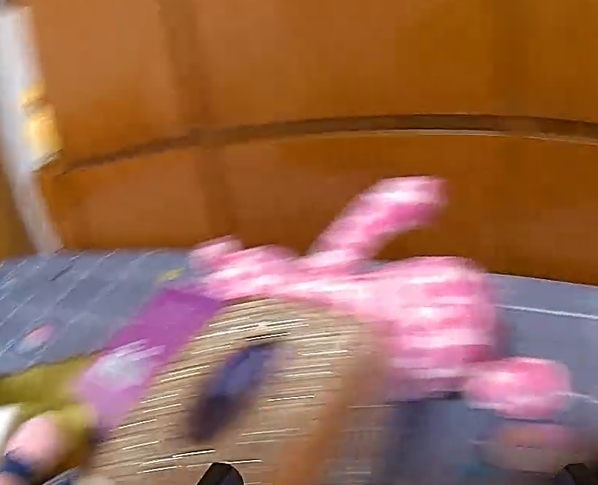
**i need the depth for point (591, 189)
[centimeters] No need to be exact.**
roughly 40 cm

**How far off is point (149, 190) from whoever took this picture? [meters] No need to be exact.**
roughly 0.72 m

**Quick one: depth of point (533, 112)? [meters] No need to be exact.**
roughly 0.41 m

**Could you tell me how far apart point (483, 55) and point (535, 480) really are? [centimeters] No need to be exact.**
roughly 38 cm

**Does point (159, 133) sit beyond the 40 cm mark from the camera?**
yes

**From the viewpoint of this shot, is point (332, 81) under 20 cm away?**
no

